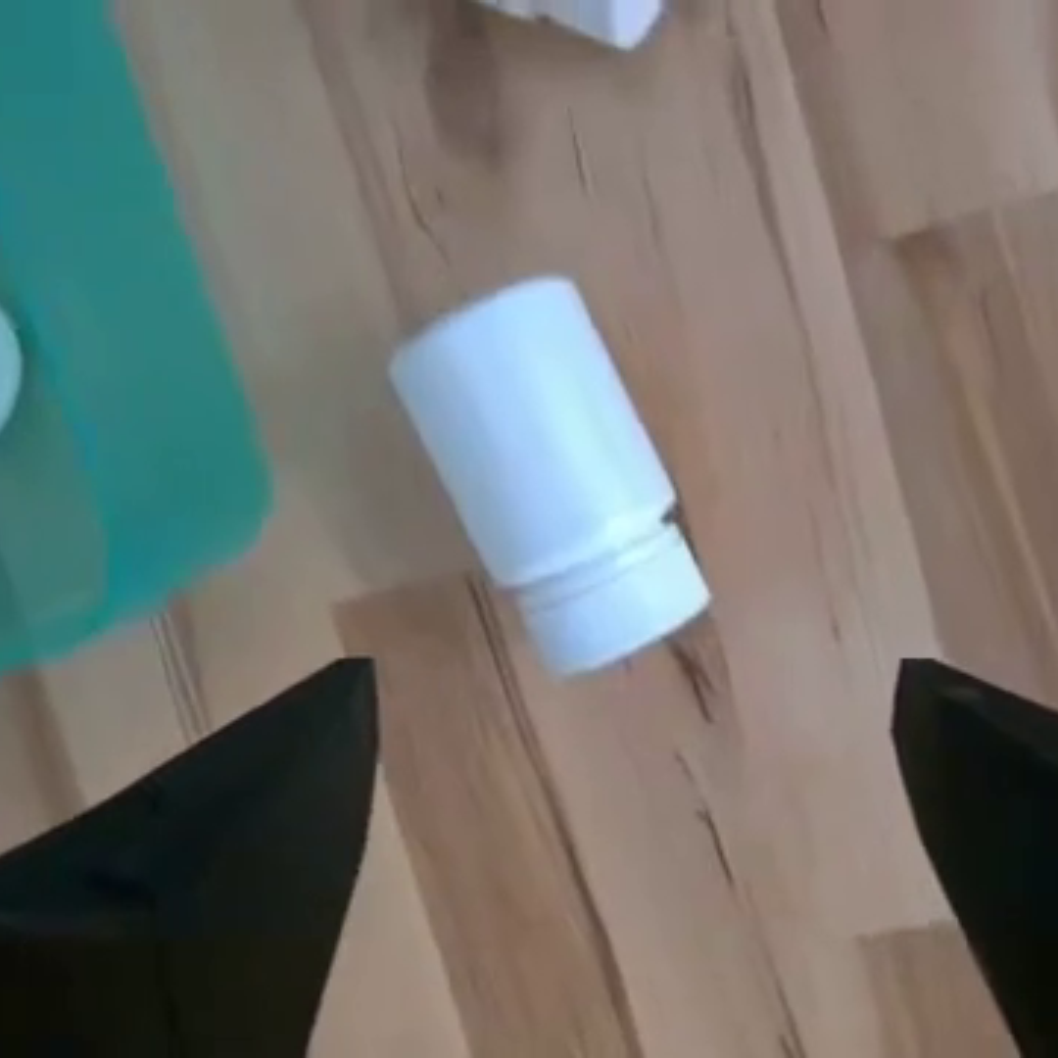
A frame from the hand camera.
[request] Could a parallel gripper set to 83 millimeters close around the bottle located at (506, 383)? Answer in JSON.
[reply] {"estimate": true}
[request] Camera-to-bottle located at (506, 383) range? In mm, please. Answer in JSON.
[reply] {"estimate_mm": 172}
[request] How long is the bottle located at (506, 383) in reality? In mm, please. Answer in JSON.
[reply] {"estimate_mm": 69}
